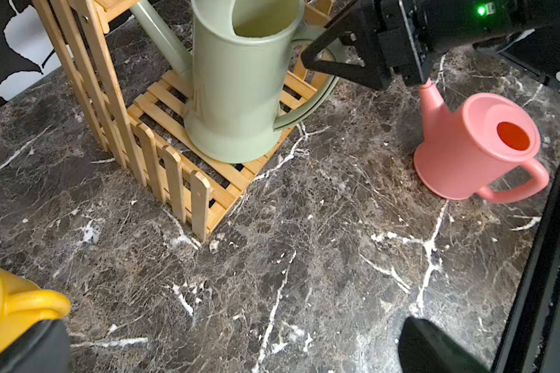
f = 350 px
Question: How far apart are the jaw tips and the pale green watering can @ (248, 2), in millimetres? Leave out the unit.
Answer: 339

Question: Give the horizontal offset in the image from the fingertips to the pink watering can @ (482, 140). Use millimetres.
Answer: 301 right

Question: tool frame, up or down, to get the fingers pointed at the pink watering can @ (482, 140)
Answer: down

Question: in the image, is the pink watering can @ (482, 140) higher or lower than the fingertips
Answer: higher

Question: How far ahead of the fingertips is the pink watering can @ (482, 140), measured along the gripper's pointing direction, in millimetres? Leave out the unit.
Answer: 306

